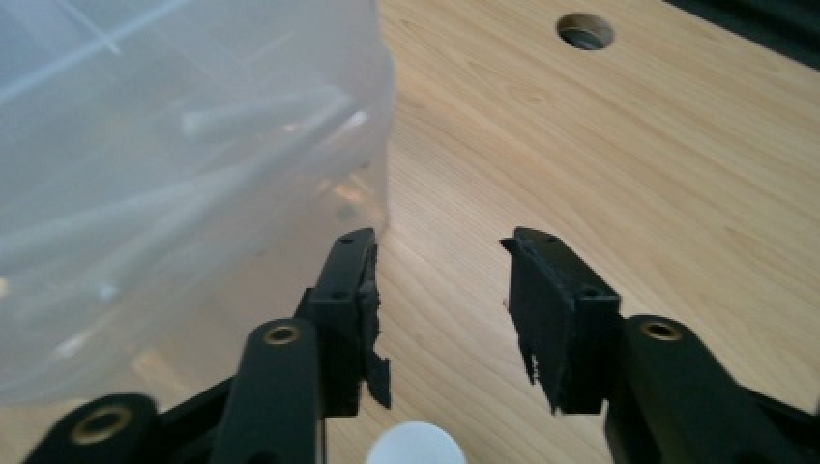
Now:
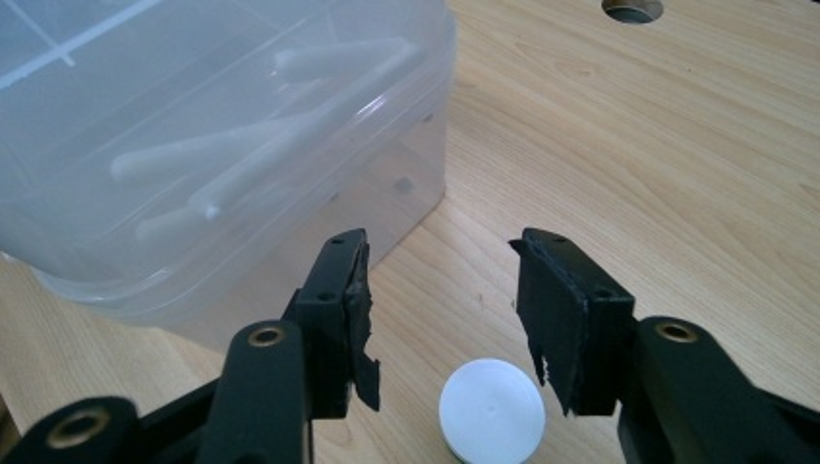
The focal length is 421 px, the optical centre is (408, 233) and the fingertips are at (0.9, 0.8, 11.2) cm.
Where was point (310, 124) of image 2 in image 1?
[229, 186]
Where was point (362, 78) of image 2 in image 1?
[287, 134]
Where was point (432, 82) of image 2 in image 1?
[367, 130]
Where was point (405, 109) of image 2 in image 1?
[338, 158]
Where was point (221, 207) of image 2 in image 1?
[120, 286]
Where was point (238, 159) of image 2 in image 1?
[140, 230]
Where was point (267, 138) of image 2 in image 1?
[176, 205]
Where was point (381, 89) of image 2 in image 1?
[310, 143]
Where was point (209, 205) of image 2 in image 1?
[105, 285]
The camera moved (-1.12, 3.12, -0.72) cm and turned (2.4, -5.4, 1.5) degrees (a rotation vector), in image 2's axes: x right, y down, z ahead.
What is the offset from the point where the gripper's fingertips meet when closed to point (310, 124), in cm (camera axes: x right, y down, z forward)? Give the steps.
In image 1: (229, 186)
Lens distortion: small
With the camera's turn undone = (229, 186) rotated by (-2.4, 5.4, -1.5) degrees = (274, 209)
Shift in y = 209 - 124 = 85 px
Pixels from centre = 209 - 233 = -24 px
Depth = (focal length * move down - pixels from centre * move ahead) / shift = (421 * 3.12 - (-24) * (-0.72)) / 85 = (1313.52 - 17.28) / 85 = 1296.24 / 85 = 15.2 cm
Right of the camera = (x - centre x) * depth / focal length = (310 - 408) * 15.2 / 421 = -3.5 cm
Down from the camera = (y - centre y) * depth / focal length = (124 - 233) * 15.2 / 421 = -3.9 cm
From the fingertips = (right, down, depth) - fingertips = (-3.5, -3.9, 15.2) - (0.9, 0.8, 11.2) = (-4.4, -4.7, 4.0) cm
Between the fingers? no
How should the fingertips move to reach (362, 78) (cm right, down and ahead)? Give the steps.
In image 1: (287, 134)
Lens distortion: small
With the camera's turn undone = (287, 134) rotated by (-2.4, 5.4, -1.5) degrees = (328, 157)
Shift in y = 157 - 78 = 79 px
Pixels from centre = 157 - 233 = -76 px
Depth = (focal length * move down - pixels from centre * move ahead) / shift = (421 * 3.12 - (-76) * (-0.72)) / 79 = (1313.52 - 54.72) / 79 = 1258.8 / 79 = 15.9 cm
Right of the camera = (x - centre x) * depth / focal length = (362 - 408) * 15.9 / 421 = -1.7 cm
Down from the camera = (y - centre y) * depth / focal length = (78 - 233) * 15.9 / 421 = -5.9 cm
From the fingertips = (right, down, depth) - fingertips = (-1.7, -5.9, 15.9) - (0.9, 0.8, 11.2) = (-2.6, -6.7, 4.7) cm
Between the fingers? no
